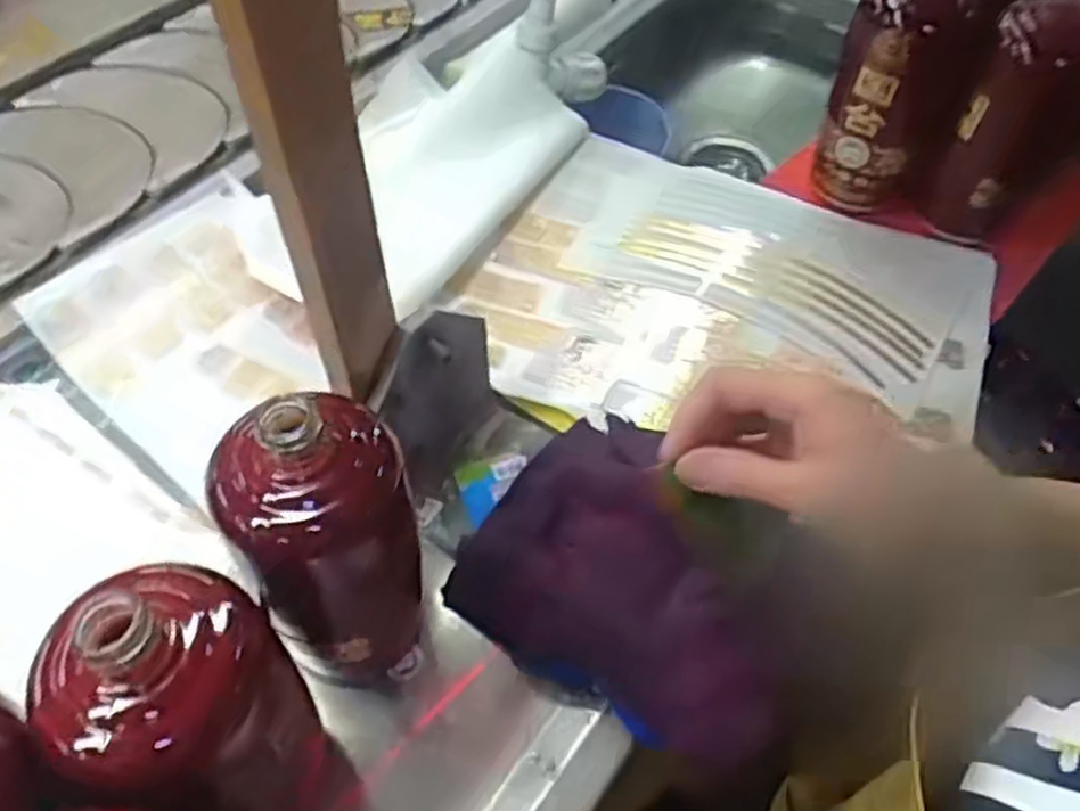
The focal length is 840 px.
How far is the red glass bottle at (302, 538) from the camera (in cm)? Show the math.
Edge pixels: (286, 393), (351, 687)
Real size ~ 14.3 cm
Size in the image = sqrt((351 - 286)**2 + (687 - 393)**2) = 301 px
Depth = focal length * real size / size in the image = 840 * 14.3 / 301 = 39.9 cm
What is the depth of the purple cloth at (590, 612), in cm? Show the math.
Edge pixels: (492, 510), (776, 735)
Real size ~ 20.4 cm
Size in the image = sqrt((776 - 492)**2 + (735 - 510)**2) = 362 px
Depth = focal length * real size / size in the image = 840 * 20.4 / 362 = 47.3 cm
